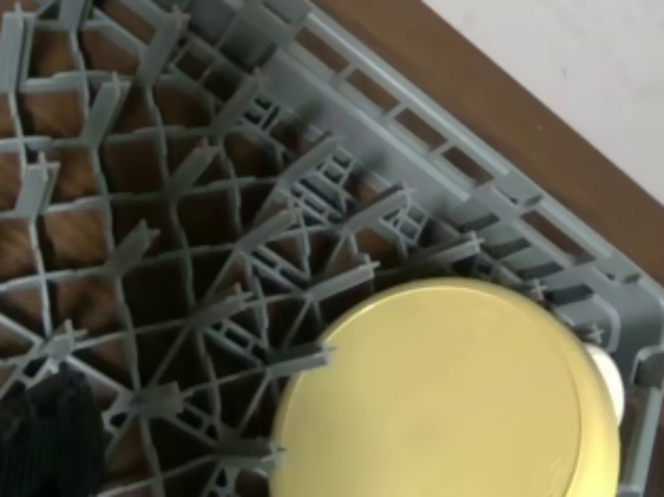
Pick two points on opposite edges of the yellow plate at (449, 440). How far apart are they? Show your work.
Actual size ≈ 17.0 cm
Edges: (280, 409), (610, 409)
Size in pixels = 610 − 280 = 330 px
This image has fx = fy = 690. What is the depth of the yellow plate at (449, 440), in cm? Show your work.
Distance from the camera = focal length × actual size ÷ size in pixels = 690 × 17.0 ÷ 330 = 35.5 cm
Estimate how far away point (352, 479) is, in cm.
33.3
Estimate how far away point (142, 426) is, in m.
0.36
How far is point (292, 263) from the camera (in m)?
0.44
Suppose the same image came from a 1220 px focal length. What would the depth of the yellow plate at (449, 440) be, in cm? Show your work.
Distance from the camera = focal length × actual size ÷ size in pixels = 1220 × 17.0 ÷ 330 = 62.8 cm
